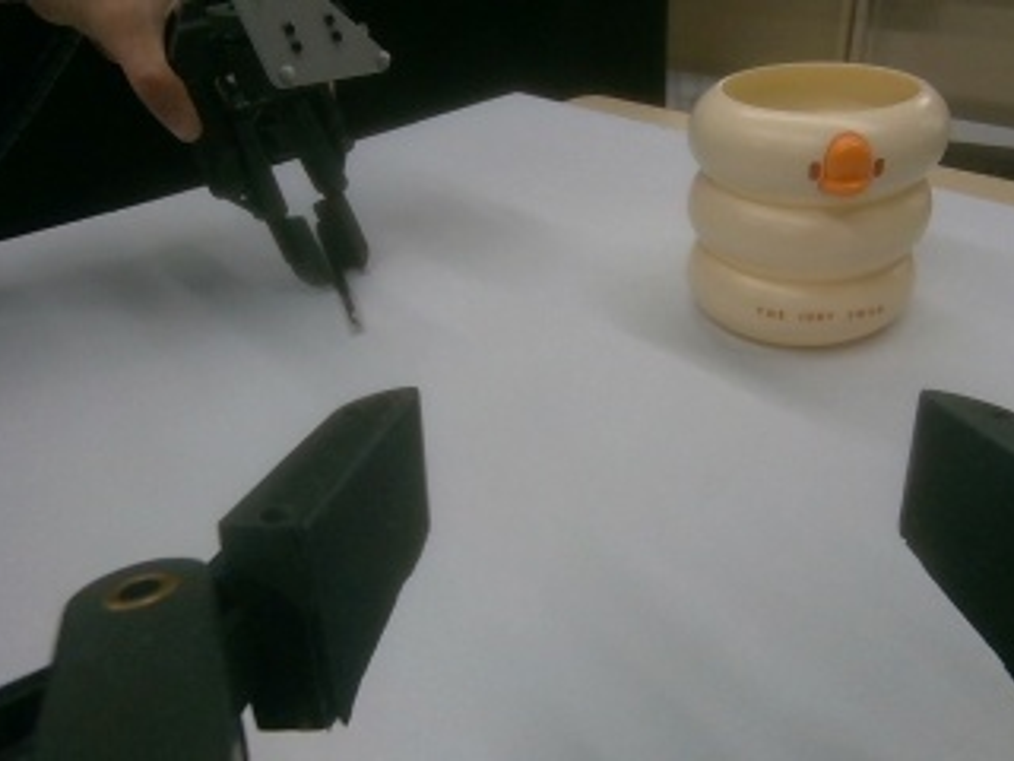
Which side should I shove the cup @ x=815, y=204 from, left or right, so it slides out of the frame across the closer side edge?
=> Left.
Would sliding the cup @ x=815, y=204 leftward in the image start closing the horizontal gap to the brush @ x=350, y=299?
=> Yes.
